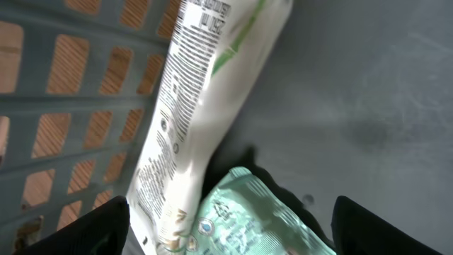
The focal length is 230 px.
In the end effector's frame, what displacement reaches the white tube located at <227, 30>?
0.1 cm right / 6.7 cm up / 2.9 cm forward

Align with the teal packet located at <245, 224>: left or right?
right

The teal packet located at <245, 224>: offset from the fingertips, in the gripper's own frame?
1.2 cm right / 3.8 cm down / 2.5 cm forward

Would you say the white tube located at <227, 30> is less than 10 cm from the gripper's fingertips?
yes

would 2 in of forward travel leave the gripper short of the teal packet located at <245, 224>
no

